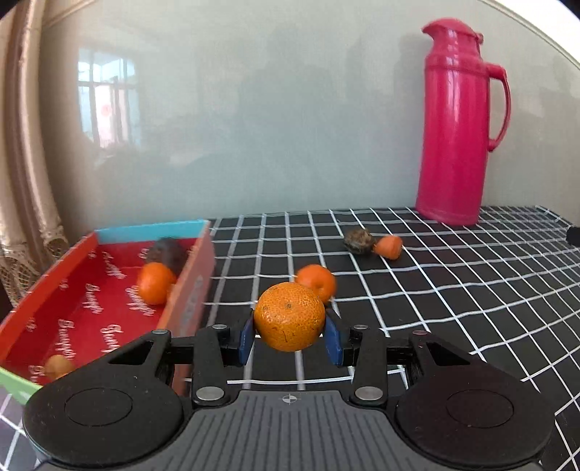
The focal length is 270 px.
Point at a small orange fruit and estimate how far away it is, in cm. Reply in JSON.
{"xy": [319, 278], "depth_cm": 24.5}
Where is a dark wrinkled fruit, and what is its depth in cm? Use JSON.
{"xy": [359, 241], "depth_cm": 33.7}
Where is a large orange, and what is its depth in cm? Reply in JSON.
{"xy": [289, 313], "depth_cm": 11.8}
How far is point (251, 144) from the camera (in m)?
0.462
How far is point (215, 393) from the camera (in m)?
0.060
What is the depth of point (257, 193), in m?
0.504
